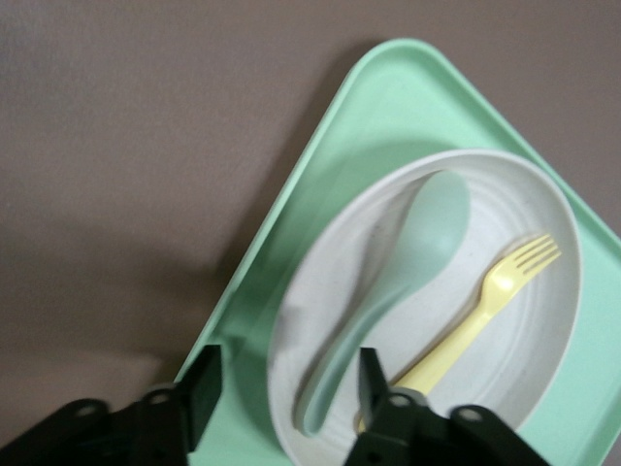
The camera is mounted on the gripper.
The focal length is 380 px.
Question: Where along the depth axis is the plate at (446, 282), counting from the camera? Say it as you would aloud.
Answer: Twenty-one centimetres

Question: Is the spoon at (428, 224) in excess of 40 centimetres from the lens? (yes/no)
Answer: No

Question: Checking: how far is the fork at (485, 307) from my camera right now? Say it as you would aloud.
Answer: Twenty-two centimetres

Question: Measure how far the plate at (446, 282) and the spoon at (428, 224) are from each other. Say it as you would aloud.
Answer: Five centimetres

